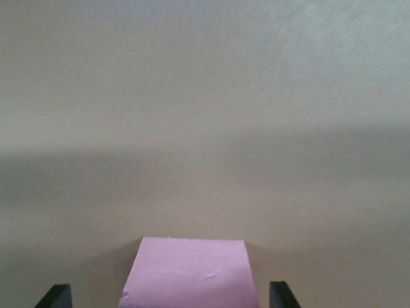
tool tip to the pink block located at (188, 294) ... 20mm
